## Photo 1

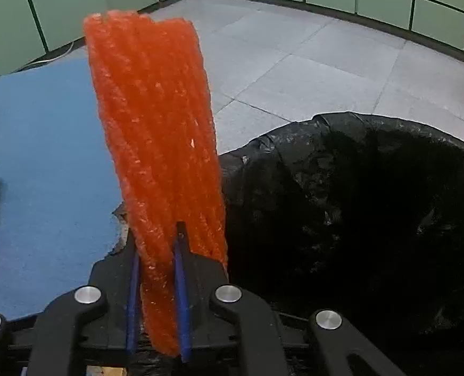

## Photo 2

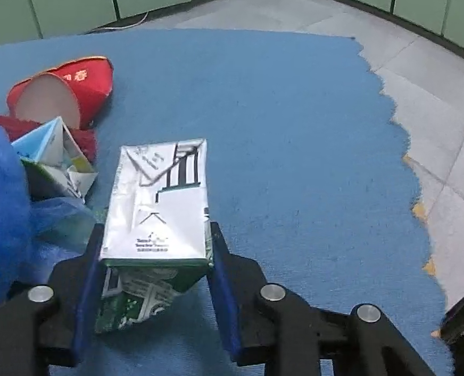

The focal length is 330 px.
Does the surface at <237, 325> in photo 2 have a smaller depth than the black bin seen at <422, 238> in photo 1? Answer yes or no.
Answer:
yes
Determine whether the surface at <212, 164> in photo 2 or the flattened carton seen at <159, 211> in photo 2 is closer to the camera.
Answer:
the flattened carton seen at <159, 211> in photo 2
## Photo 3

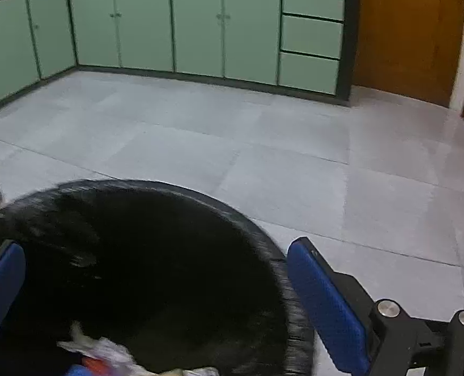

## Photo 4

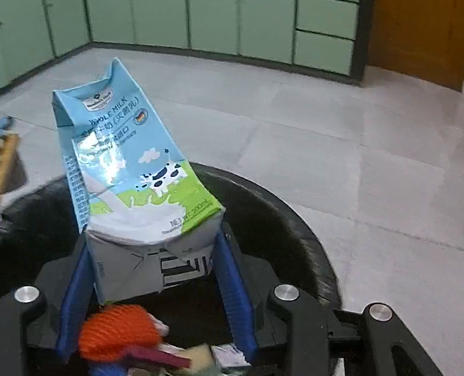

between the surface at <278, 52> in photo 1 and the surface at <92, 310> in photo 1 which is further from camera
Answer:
the surface at <278, 52> in photo 1
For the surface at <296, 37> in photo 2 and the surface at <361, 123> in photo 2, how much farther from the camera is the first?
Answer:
about 93 millimeters
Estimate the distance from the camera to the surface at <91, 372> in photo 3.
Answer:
about 355 millimeters
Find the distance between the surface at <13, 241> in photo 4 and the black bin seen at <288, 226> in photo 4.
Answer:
about 273 millimeters
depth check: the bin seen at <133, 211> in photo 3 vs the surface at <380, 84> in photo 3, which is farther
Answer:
the surface at <380, 84> in photo 3
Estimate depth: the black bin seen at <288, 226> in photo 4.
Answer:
about 317 millimeters
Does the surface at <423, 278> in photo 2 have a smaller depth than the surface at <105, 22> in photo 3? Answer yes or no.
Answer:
yes
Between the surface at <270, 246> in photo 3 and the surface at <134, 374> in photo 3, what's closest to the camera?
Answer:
the surface at <270, 246> in photo 3
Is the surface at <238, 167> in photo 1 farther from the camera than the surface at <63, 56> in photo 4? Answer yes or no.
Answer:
no
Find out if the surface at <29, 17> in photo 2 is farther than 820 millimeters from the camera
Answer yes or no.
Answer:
yes
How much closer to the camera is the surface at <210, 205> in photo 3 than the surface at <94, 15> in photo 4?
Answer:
1830 millimeters
